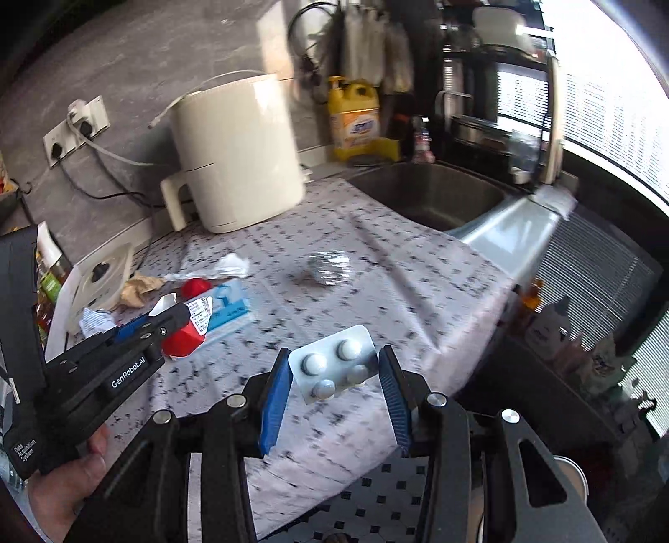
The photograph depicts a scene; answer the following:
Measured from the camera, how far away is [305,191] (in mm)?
485

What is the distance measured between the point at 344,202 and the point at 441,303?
0.860 ft

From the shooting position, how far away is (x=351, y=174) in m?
0.57

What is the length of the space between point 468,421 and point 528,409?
1.20 meters

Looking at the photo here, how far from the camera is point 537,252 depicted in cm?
31.4

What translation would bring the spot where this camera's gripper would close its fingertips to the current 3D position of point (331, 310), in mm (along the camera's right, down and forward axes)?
(-4, -11, 145)

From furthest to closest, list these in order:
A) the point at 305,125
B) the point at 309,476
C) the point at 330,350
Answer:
the point at 305,125
the point at 309,476
the point at 330,350

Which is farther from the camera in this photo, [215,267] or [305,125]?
[305,125]

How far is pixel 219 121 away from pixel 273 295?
272 millimetres

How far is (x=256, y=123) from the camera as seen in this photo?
32.3 cm

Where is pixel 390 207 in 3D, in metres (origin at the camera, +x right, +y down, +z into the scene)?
(0.155, -0.218, 0.677)

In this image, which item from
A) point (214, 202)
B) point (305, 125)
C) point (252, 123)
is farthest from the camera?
point (305, 125)

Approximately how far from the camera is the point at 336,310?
272mm

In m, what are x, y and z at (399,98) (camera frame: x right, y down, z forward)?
(0.199, -0.575, 0.615)

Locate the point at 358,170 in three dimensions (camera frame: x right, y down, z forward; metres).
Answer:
(0.058, -0.285, 0.588)

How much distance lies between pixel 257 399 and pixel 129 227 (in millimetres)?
630

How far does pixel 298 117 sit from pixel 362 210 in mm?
376

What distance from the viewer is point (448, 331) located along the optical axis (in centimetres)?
23.2

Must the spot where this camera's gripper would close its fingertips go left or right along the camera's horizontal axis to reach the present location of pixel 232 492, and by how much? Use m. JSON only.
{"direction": "left", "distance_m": 0.023}

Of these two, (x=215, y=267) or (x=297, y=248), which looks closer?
(x=215, y=267)

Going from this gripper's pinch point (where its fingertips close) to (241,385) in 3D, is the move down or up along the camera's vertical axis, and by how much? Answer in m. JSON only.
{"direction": "down", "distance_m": 0.057}

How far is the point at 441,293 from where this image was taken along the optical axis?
0.874 feet

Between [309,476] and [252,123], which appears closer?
[309,476]

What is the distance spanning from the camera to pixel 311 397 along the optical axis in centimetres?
11.8

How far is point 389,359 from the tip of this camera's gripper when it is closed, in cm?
3.4

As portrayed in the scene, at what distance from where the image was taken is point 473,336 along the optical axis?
0.854 ft

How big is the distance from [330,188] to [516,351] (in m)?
0.88
